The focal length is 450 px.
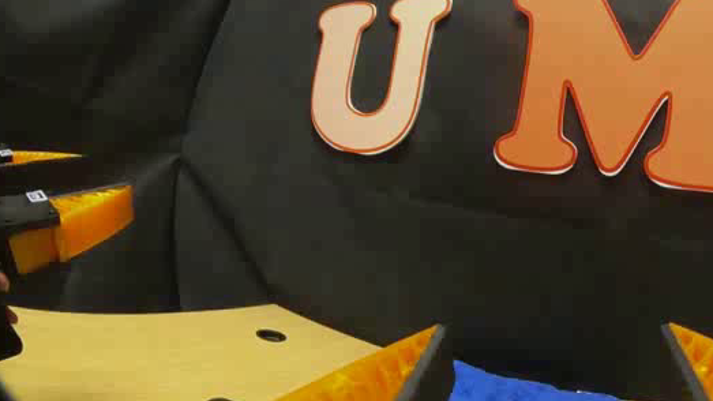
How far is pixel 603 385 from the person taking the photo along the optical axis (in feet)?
1.60

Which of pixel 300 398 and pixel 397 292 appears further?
pixel 397 292

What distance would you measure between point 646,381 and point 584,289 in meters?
0.18

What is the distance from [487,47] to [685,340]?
1.918 feet

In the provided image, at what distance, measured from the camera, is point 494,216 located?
22.62 inches

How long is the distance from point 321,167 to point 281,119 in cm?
16.7

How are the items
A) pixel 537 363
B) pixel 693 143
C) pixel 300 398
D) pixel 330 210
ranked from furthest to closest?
pixel 330 210 > pixel 537 363 > pixel 693 143 > pixel 300 398

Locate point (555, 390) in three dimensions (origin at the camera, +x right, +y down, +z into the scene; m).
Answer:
(0.241, 0.312, 0.522)

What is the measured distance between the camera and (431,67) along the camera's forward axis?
25.87 inches

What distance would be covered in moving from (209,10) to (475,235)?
3.119ft

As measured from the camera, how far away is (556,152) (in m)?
0.51

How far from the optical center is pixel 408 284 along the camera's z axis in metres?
0.67

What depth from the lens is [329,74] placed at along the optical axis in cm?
80.3

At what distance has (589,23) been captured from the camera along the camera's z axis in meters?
0.48

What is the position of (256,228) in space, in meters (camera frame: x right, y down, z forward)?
(-0.211, 0.067, 0.898)

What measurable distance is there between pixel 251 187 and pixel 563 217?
0.63 m

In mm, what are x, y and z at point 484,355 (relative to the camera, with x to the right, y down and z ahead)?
(167, 263, 602)

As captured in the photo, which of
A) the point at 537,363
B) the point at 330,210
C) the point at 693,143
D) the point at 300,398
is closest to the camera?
the point at 300,398

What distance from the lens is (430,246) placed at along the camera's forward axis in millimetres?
643

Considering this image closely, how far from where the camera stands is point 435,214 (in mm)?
635

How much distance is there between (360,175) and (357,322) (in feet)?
0.92

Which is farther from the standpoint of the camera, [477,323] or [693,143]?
[477,323]

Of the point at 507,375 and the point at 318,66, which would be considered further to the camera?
the point at 318,66
